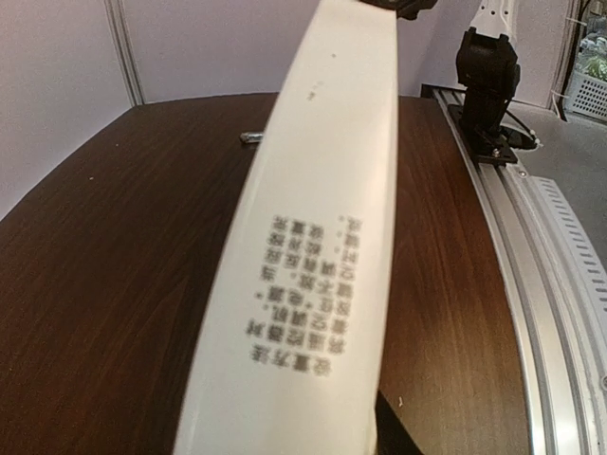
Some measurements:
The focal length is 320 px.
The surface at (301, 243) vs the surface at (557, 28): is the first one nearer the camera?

yes

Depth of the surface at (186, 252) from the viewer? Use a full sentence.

The surface at (186, 252) sits 28.3 cm from the camera.

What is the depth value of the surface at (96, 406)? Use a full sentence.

The surface at (96, 406) is at a depth of 17.3 cm.

